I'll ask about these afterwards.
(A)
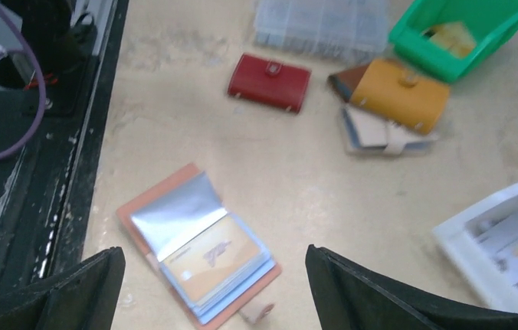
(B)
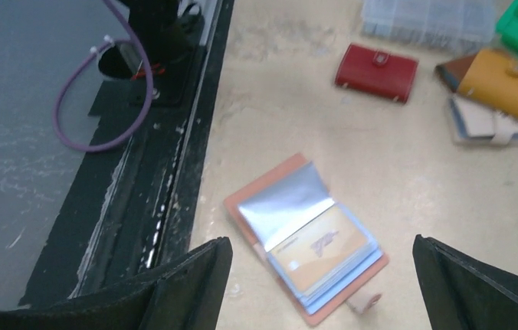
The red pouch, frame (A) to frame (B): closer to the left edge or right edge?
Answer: right edge
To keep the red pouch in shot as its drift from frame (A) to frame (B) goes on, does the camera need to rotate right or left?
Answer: right
